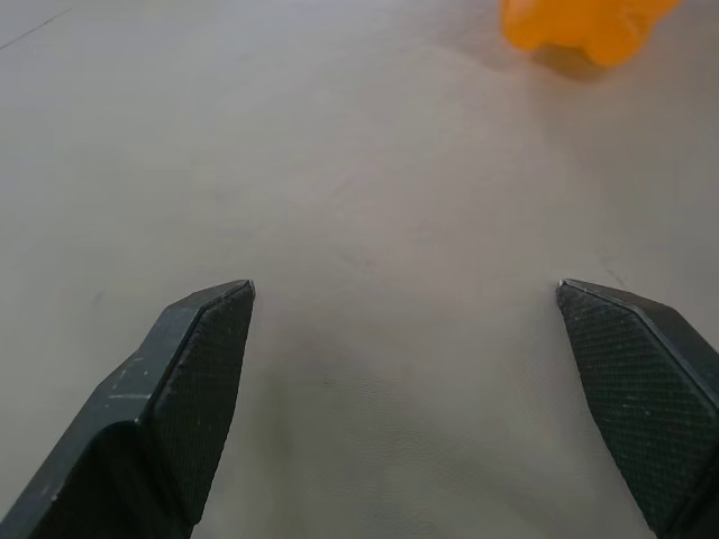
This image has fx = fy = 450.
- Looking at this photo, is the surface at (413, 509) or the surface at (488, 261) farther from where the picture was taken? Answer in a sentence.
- Out of the surface at (413, 509) and the surface at (488, 261), the one further from the camera is the surface at (488, 261).
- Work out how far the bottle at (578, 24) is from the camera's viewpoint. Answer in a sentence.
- In this image, the depth of the bottle at (578, 24) is roughly 11.6 cm.
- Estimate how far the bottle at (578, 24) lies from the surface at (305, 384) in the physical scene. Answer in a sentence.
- Measured in 3D, the distance from the surface at (305, 384) to the bottle at (578, 24) is 11.6 cm.
